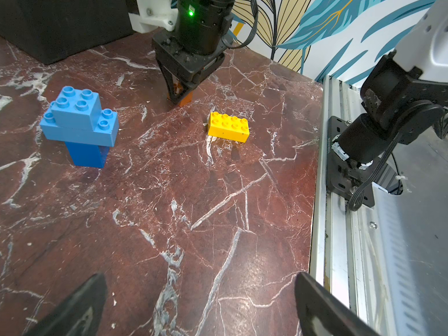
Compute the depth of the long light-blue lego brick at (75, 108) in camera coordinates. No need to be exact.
18 centimetres

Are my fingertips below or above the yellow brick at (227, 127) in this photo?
below

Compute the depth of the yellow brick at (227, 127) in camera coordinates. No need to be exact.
30 centimetres

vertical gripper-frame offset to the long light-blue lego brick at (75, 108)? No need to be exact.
5 centimetres up

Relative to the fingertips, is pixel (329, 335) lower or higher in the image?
lower

